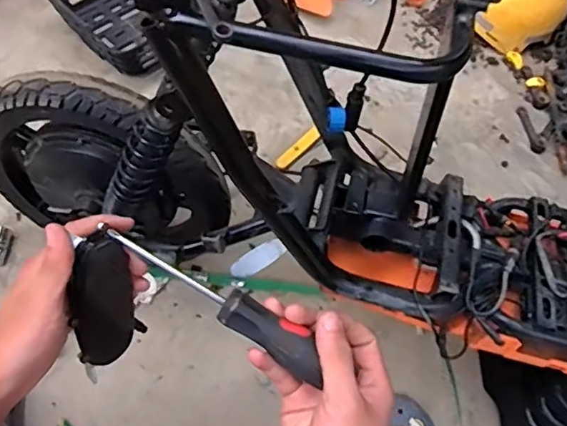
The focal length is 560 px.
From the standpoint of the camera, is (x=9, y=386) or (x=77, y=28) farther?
(x=77, y=28)

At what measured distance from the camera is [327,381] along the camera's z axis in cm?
36.5

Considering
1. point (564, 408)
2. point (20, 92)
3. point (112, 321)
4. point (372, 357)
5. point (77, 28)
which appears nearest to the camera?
point (372, 357)

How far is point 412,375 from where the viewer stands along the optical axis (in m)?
0.958

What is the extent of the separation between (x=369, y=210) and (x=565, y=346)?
295 mm

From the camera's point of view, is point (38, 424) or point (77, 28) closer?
point (38, 424)

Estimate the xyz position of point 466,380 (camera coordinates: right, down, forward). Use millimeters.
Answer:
(299, 276, 945)

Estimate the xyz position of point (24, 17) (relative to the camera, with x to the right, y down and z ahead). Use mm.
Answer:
(-619, -466, 1300)

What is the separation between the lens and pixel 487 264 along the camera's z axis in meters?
0.764

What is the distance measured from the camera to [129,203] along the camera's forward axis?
0.665m

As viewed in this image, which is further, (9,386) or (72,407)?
(72,407)

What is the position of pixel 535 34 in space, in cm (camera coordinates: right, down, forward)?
(58.5, -41.6, 135.9)

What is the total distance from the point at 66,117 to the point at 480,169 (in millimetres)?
859

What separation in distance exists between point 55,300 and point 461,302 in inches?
20.90

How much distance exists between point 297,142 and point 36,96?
22.71 inches

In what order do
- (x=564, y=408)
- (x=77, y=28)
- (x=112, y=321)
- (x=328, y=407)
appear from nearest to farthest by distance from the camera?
1. (x=328, y=407)
2. (x=112, y=321)
3. (x=564, y=408)
4. (x=77, y=28)

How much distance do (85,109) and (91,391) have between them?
458 mm

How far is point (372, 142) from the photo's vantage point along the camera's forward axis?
3.883ft

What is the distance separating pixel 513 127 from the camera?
1279 millimetres

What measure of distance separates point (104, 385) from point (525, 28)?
119.4cm

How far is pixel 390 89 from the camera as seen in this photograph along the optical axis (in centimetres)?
131.7

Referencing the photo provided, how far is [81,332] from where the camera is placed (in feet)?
1.395

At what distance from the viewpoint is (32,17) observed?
1.305 m
